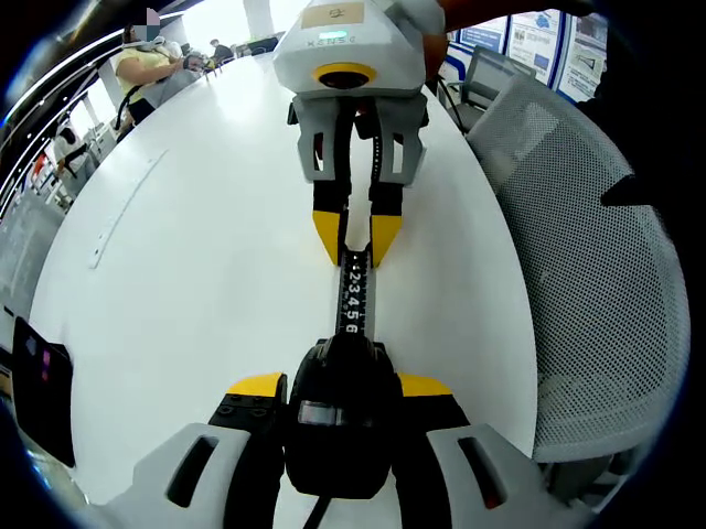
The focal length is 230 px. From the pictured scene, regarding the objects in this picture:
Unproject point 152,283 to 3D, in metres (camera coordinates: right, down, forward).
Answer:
(-0.223, 0.017, 0.199)

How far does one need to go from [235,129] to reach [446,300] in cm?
44.2

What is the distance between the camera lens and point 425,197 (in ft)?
0.781

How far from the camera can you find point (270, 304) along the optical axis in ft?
0.622

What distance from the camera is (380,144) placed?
139 millimetres

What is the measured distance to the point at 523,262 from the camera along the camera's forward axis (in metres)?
0.227

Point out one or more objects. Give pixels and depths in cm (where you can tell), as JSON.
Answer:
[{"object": "tape measure", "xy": [337, 442], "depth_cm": 7.1}, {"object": "grey mesh chair", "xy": [585, 277]}]

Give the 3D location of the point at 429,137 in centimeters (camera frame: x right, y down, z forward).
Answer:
(12.4, -19.9, 29.7)

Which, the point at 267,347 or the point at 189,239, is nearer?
the point at 267,347

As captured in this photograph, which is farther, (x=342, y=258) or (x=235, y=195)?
(x=235, y=195)

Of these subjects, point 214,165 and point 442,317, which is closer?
point 442,317

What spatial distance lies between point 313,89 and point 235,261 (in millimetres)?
169

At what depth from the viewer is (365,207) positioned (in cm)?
23.3

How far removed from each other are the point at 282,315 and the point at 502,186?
323mm

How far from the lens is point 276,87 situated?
0.453 metres

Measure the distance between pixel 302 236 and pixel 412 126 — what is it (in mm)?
140

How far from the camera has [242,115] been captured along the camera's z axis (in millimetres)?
377

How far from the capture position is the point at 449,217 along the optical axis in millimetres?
225
